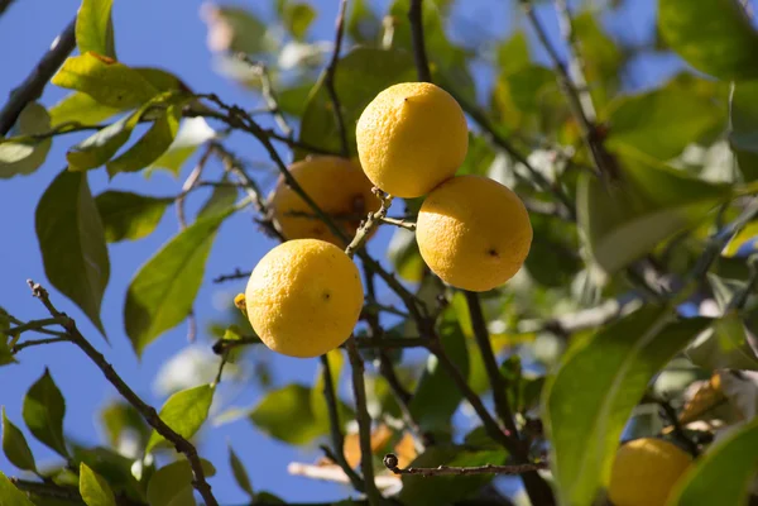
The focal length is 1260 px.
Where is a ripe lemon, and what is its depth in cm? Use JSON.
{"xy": [303, 297], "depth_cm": 63.3}
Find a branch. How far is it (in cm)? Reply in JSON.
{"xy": [461, 469], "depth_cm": 66.9}
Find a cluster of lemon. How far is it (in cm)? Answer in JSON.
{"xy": [402, 168], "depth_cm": 65.3}
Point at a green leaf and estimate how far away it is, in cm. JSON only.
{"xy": [73, 243], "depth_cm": 81.8}
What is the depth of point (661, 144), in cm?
104.8
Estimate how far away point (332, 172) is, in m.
0.823
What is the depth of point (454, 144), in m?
0.660
